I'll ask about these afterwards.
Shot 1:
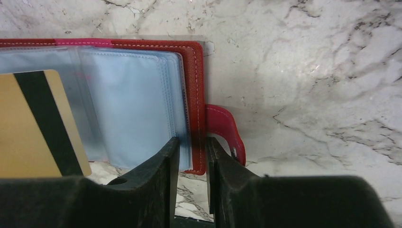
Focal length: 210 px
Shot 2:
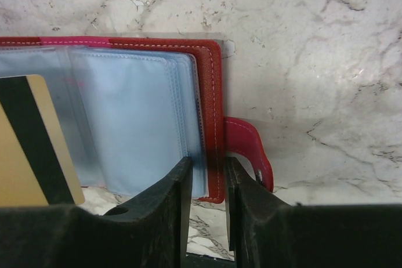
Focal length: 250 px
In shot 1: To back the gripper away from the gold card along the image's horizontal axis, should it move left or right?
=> Right.
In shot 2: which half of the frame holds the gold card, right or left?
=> Left.
